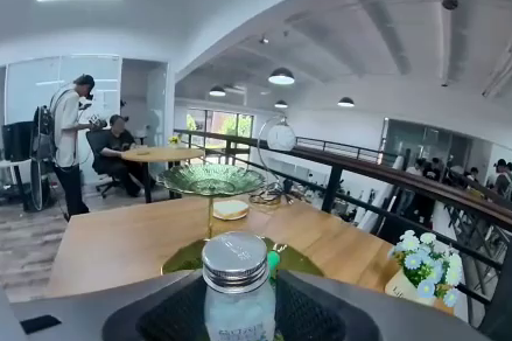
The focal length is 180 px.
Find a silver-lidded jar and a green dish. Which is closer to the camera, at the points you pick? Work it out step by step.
Silver-lidded jar: pixel (239, 300), depth ≈ 9.2 cm
Green dish: pixel (205, 180), depth ≈ 27.6 cm
Compare the depths: 9.2 < 27.6
Answer: silver-lidded jar
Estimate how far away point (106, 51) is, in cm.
227.5
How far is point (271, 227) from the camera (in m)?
0.622
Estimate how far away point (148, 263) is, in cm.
40.2
